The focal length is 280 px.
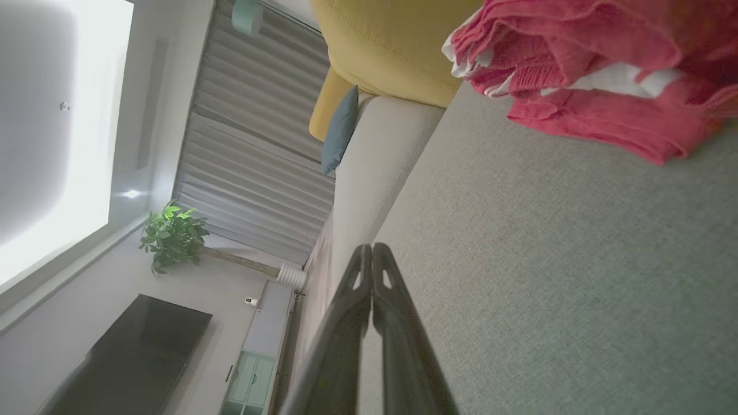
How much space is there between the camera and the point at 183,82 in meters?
3.227

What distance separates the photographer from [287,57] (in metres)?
3.271

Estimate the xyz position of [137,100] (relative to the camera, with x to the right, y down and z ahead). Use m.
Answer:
(-2.421, -1.365, 2.871)

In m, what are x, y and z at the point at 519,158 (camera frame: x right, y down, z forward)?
(0.115, -0.056, 0.217)

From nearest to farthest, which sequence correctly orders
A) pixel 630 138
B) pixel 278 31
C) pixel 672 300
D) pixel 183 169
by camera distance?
1. pixel 672 300
2. pixel 630 138
3. pixel 278 31
4. pixel 183 169

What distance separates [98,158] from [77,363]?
195.4 centimetres

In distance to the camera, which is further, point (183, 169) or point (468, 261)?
point (183, 169)

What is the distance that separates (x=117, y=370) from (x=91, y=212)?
1845 mm

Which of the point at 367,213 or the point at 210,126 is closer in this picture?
the point at 367,213

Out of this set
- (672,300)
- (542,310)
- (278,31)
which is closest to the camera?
(672,300)

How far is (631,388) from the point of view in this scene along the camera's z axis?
11.7 cm

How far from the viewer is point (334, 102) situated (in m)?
2.663

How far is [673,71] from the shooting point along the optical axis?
98 mm

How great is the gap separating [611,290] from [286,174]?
3995mm

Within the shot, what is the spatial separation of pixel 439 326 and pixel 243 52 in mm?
3963

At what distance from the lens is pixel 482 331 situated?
0.641ft

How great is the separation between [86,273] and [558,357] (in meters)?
3.944

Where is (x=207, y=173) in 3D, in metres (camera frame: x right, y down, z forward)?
(-2.162, -0.758, 3.756)

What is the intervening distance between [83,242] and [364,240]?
363.1cm

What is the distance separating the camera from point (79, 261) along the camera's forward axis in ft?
9.093

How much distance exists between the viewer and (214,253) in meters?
3.574

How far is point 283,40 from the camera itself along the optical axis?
10.472 feet

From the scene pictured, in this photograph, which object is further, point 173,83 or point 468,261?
point 173,83
